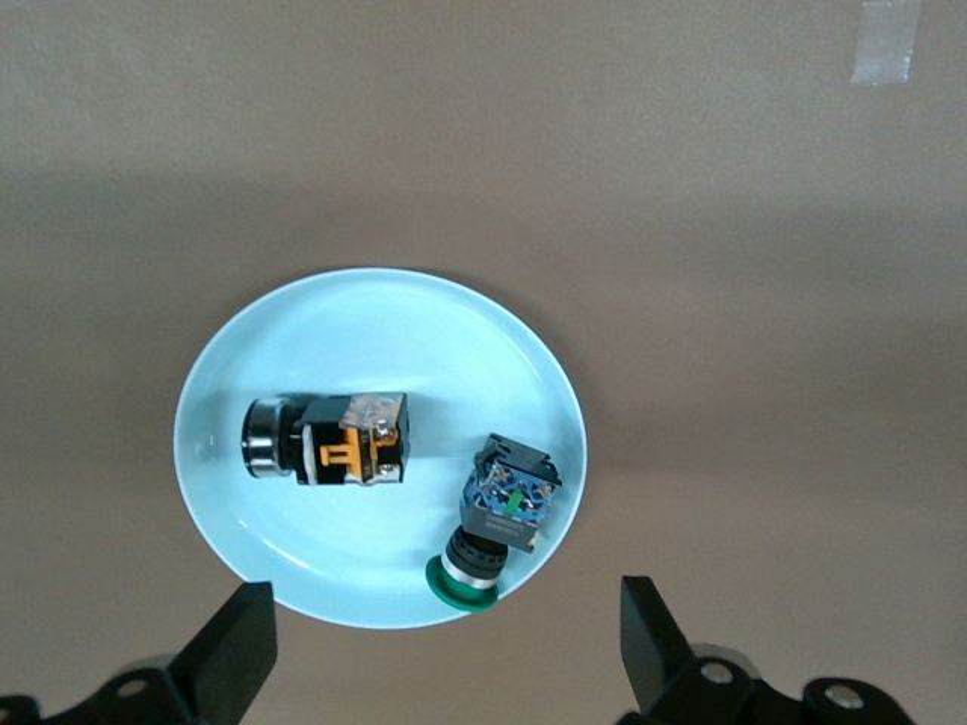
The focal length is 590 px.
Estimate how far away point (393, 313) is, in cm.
25.9
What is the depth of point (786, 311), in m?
0.27
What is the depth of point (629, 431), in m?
0.29
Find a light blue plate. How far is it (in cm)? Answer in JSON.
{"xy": [343, 552], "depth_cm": 30.2}
